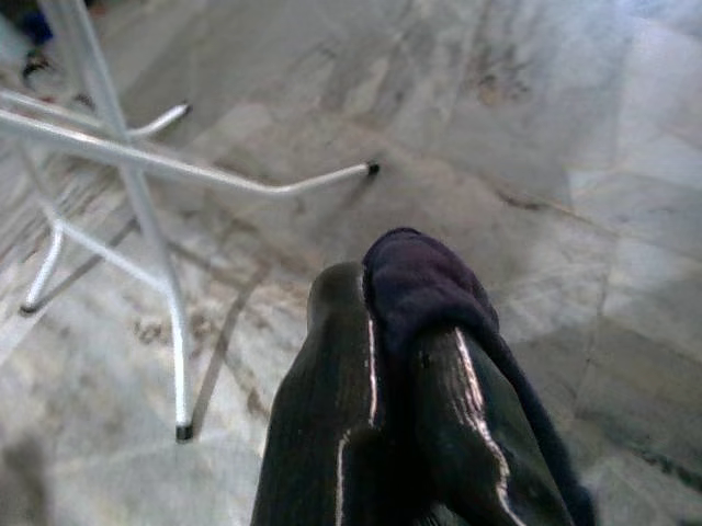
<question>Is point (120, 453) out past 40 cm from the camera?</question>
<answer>Yes</answer>
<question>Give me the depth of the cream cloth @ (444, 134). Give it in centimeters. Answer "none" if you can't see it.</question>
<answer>none</answer>
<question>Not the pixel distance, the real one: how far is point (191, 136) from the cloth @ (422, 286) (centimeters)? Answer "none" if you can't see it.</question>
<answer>111.9</answer>
